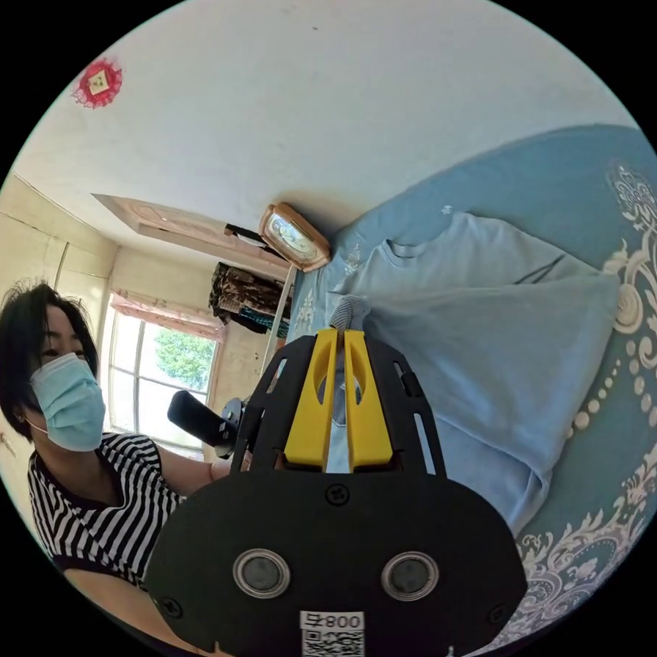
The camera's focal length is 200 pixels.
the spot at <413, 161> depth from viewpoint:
44.5cm.
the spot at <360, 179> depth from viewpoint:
60.1cm.
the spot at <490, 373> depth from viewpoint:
25.1cm.
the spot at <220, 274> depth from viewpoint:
250.2cm.
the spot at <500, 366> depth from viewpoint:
24.0cm.
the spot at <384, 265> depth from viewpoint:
57.8cm.
